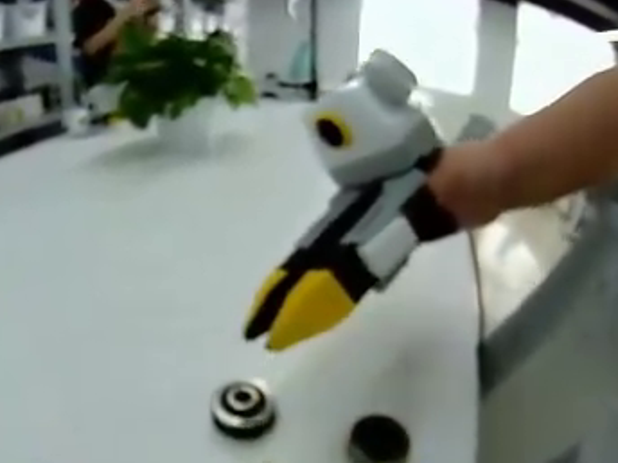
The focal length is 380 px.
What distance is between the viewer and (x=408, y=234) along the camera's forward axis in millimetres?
213

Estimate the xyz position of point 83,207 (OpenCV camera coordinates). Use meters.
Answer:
(-0.345, -0.050, 0.523)

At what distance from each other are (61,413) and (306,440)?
17.3cm

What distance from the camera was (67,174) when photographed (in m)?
0.68

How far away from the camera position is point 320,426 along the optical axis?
0.771 feet

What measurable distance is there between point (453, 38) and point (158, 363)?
16.939 ft

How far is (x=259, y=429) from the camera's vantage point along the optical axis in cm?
21.7

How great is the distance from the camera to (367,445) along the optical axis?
0.20m

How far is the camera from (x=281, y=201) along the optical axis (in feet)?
1.93

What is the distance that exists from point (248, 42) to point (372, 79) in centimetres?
492.0

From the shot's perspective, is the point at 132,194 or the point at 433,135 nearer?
the point at 433,135

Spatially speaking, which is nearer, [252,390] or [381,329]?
[252,390]

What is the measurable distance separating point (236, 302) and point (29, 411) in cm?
20.7

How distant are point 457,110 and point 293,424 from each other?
16.464 ft

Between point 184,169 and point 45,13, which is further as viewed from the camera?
point 45,13

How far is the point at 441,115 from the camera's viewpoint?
15.072 ft

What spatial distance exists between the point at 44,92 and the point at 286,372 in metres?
2.83

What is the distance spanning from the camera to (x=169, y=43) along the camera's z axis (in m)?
0.72

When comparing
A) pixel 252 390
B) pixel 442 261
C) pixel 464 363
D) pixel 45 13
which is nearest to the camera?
pixel 252 390

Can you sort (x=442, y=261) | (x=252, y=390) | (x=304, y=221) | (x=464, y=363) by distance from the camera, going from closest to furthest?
1. (x=252, y=390)
2. (x=464, y=363)
3. (x=442, y=261)
4. (x=304, y=221)

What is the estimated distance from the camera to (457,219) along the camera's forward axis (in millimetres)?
264

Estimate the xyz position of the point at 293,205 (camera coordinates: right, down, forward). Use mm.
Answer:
(-22, -39, 580)

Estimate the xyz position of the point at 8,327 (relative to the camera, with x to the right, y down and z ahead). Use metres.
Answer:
(-0.275, 0.080, 0.265)
